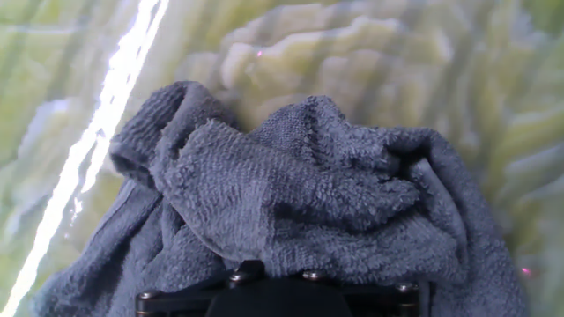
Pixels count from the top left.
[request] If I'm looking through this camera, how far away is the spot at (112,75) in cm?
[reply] 27.9 cm
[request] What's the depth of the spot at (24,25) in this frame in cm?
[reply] 28.6 cm
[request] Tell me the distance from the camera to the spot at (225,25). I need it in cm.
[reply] 26.7 cm
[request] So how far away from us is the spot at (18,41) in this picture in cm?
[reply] 28.7 cm
